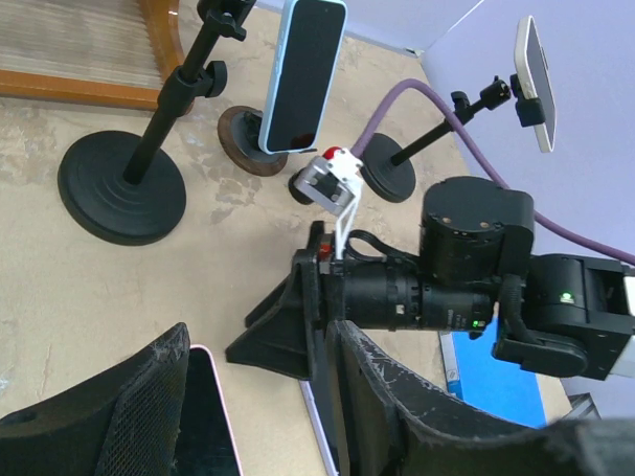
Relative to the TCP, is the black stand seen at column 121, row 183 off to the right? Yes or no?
No
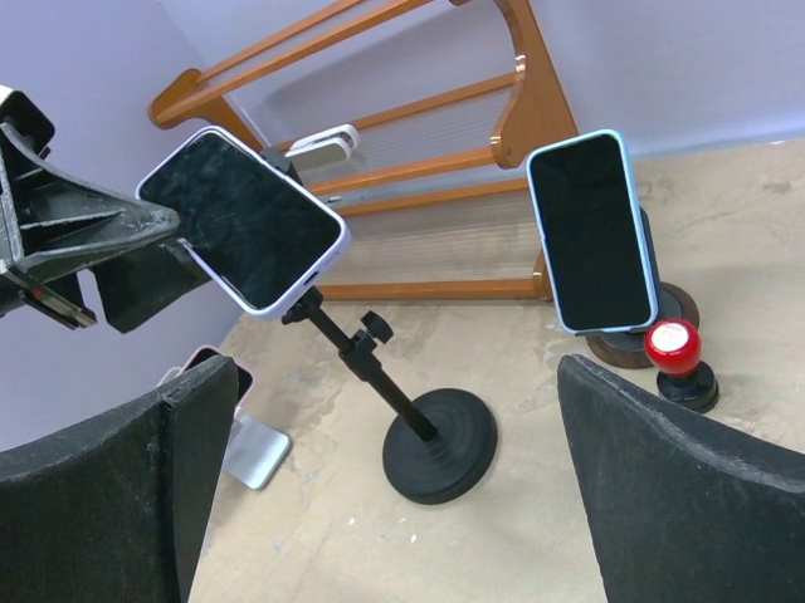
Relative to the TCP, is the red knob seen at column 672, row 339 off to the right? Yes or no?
Yes
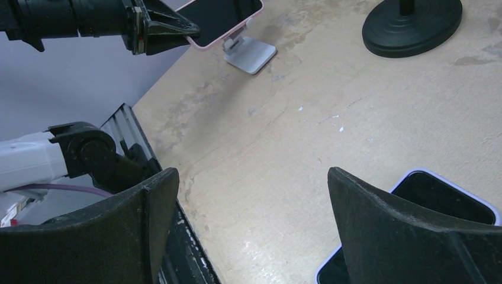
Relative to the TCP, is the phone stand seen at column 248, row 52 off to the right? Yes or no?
No
